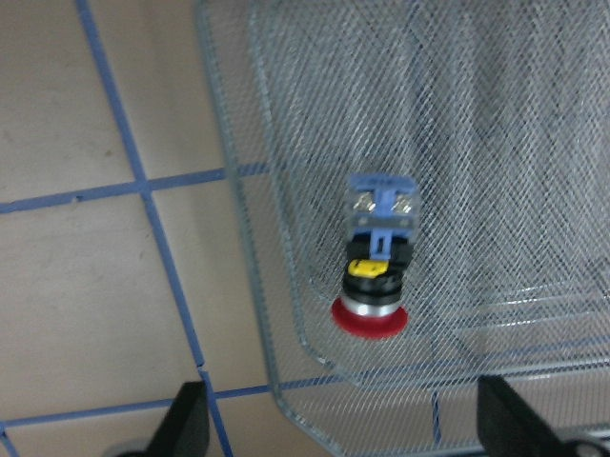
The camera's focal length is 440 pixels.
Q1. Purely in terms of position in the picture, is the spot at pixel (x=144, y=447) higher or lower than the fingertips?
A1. Lower.

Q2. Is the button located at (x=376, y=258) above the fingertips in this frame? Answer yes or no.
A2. Yes.

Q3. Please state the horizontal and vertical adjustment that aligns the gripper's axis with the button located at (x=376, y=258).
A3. 3.4 cm to the right / 2.3 cm up.

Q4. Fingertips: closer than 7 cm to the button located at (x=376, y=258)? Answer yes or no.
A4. No.

